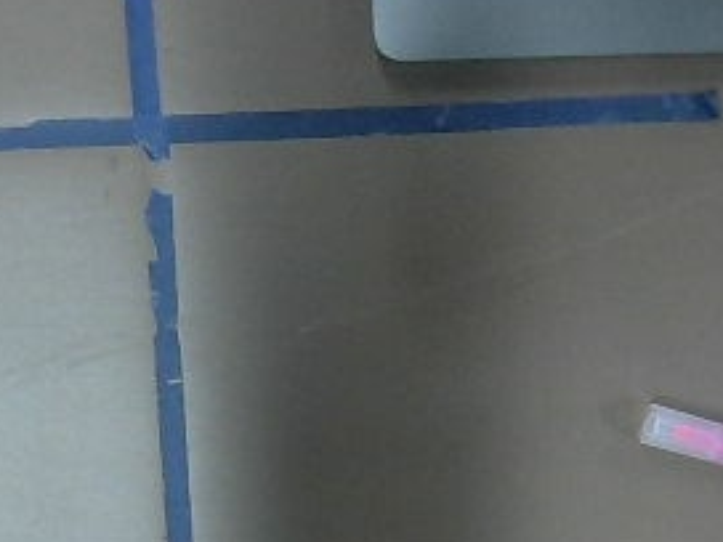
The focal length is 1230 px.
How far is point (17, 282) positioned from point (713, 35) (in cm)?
26.4

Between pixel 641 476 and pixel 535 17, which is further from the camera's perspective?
pixel 641 476

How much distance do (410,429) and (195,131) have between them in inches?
5.37

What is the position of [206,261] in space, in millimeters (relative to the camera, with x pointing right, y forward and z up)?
(-57, 452, 3)

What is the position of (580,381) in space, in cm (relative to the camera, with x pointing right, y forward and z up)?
(8.3, 47.1, -4.2)

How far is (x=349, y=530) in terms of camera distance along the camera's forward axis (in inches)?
18.44

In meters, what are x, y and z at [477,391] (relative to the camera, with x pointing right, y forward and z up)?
(0.044, 0.468, -0.046)

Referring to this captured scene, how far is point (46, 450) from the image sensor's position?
1.487 ft

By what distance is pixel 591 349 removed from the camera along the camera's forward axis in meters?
0.47

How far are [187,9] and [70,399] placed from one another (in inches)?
5.81

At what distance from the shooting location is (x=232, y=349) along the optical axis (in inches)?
17.98

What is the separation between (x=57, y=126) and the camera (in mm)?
442

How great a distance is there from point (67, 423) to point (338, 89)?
159 millimetres

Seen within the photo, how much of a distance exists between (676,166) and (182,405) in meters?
0.20

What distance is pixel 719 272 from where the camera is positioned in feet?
1.55

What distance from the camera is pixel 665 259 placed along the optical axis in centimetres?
46.9

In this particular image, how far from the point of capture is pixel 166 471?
0.46m

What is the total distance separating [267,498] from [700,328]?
6.92 inches

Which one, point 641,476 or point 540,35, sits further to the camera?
point 641,476

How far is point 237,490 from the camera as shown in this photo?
0.46 meters
